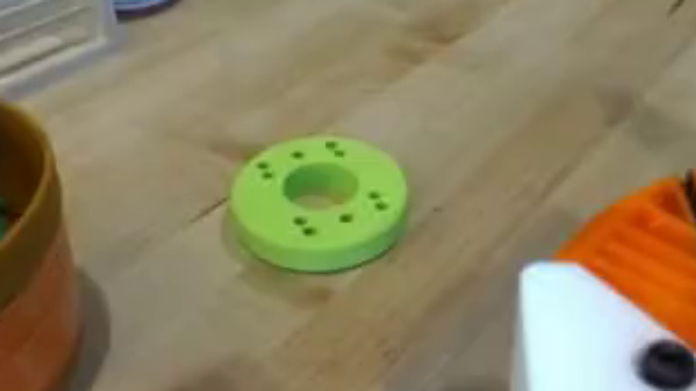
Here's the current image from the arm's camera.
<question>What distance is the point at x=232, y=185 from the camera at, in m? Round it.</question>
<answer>0.45</answer>
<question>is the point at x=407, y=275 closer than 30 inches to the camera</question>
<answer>Yep.</answer>
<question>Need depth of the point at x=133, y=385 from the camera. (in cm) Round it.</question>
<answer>36</answer>
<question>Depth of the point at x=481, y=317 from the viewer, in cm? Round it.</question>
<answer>37</answer>
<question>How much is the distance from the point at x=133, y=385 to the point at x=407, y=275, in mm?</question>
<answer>128</answer>
